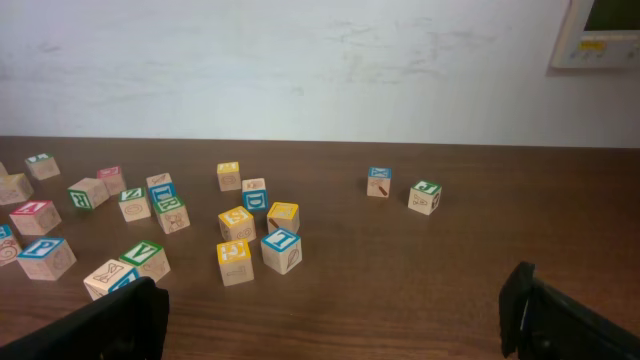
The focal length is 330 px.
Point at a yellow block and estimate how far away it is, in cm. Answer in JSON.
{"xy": [234, 249], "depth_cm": 32.1}
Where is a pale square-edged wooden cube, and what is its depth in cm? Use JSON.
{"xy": [145, 256], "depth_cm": 31.5}
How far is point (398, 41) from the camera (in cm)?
53.1
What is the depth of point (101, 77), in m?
0.603
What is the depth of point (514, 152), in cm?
57.5
